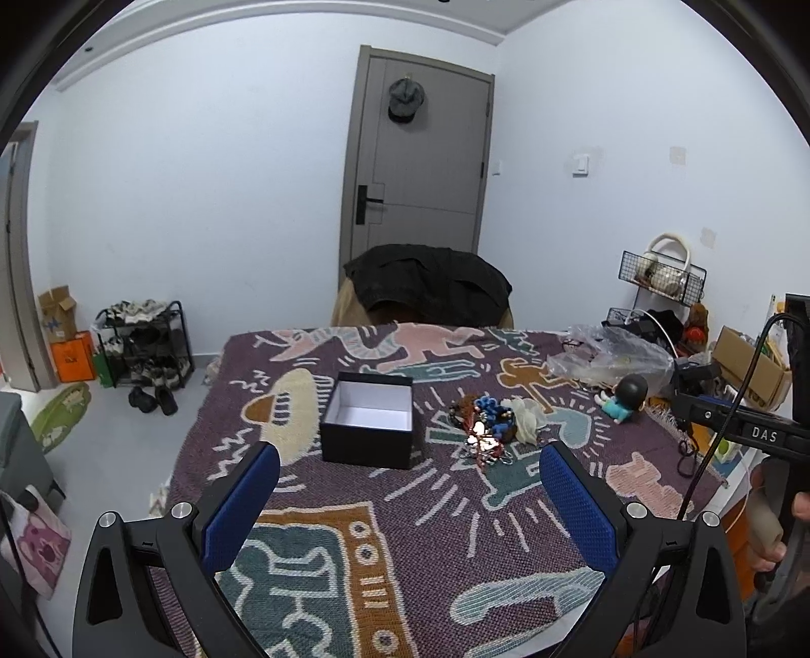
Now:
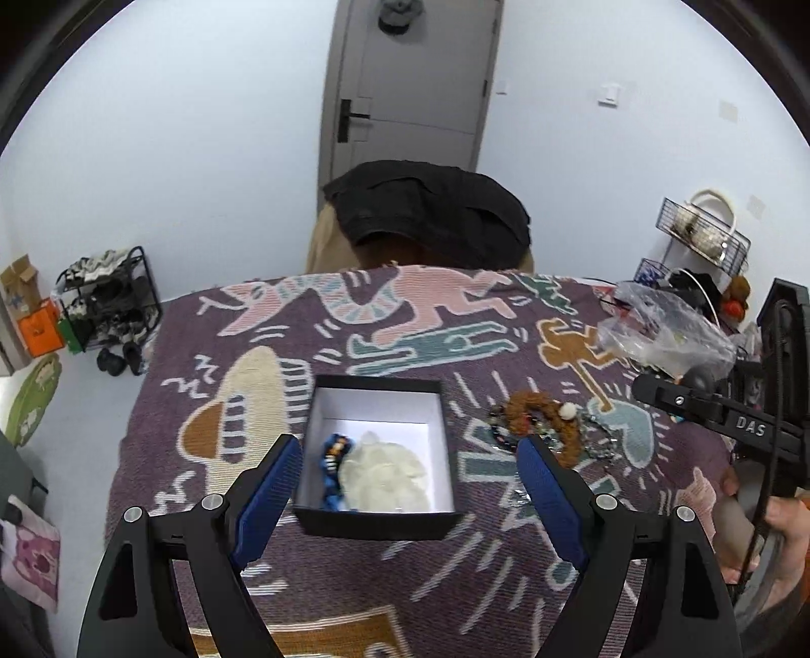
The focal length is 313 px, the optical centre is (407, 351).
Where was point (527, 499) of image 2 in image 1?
[471, 454]
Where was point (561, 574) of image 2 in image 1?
[494, 500]
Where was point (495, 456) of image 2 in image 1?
[452, 431]
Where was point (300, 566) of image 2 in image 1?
[316, 477]
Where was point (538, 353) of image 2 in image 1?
[496, 378]
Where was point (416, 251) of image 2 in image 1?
[414, 315]
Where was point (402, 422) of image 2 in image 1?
[390, 409]
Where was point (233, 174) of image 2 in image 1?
[265, 248]
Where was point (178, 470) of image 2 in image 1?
[241, 427]
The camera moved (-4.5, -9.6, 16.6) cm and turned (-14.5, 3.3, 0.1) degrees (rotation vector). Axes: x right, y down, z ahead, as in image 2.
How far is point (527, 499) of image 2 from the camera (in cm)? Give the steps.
Match in image 1: (471, 454)
Lens distortion: too large to triangulate
Depth ≈ 23.6 cm
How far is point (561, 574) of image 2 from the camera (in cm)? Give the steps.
Match in image 1: (494, 500)
Lens distortion: too large to triangulate
Depth ≈ 18.1 cm
